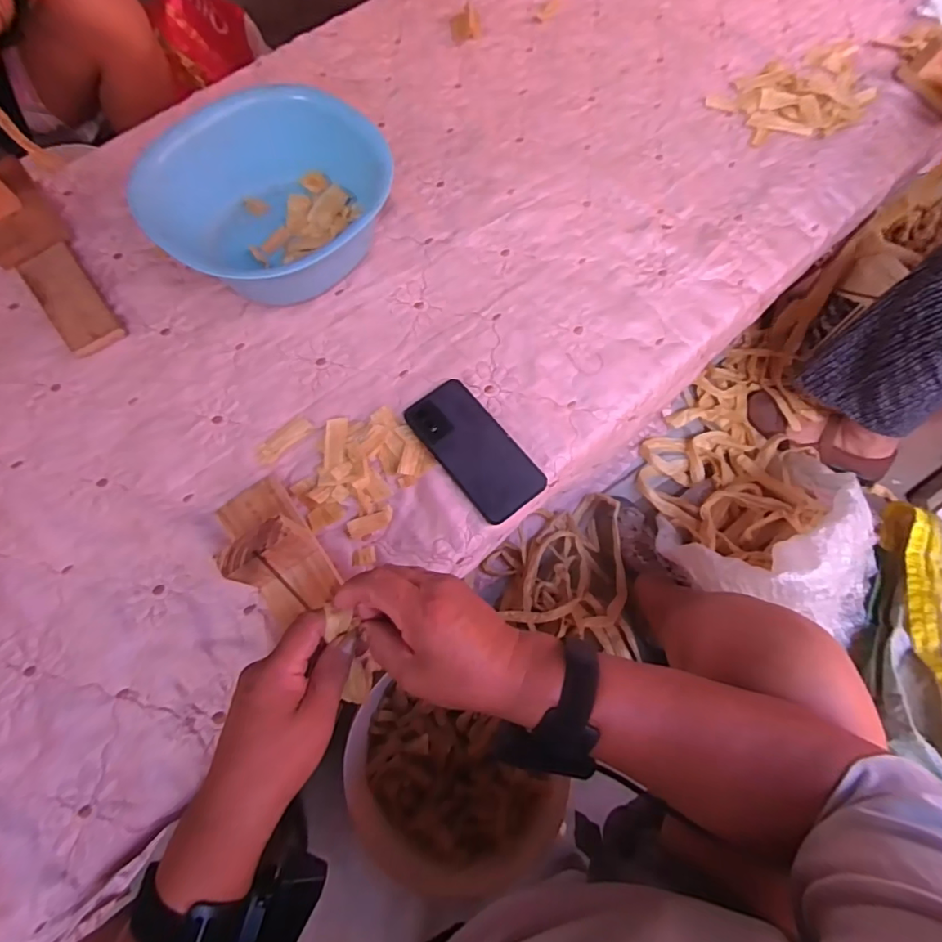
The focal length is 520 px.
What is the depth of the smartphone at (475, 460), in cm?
56.3
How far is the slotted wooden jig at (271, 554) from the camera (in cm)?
49.4
